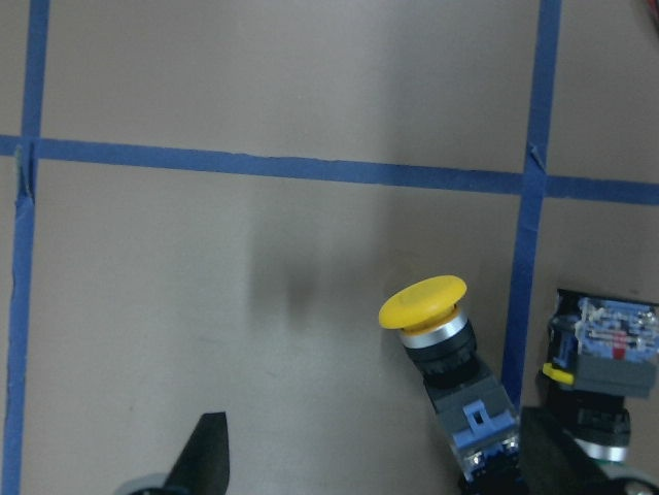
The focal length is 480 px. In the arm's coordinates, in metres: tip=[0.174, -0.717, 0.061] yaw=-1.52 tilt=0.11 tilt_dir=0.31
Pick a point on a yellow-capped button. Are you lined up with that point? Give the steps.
Yellow-capped button: at (422, 306)
Where the gripper would land: (364, 369)
Offset right in the picture ≈ 0.022 m
Offset up in the picture ≈ 0.035 m
Picture right, in the arm's axes = (cos(yaw), sin(yaw)) = (cos(-1.52), sin(-1.52)) = (0.051, -0.999)
Picture up, in the arm's axes = (-sin(yaw), cos(yaw)) = (0.999, 0.051)
Move = offset right × picture right + offset up × picture up = 0.022 × (0.051, -0.999) + 0.035 × (0.999, 0.051) = (0.036, -0.020) m
Goal = tip + move = (0.174, -0.717) + (0.036, -0.020) = (0.210, -0.737) m
Distance to move = √(0.036² + (-0.020)²) = 0.041 m
Lined up (within 0.02 m)? 0.041 ≥ 0.02, so no
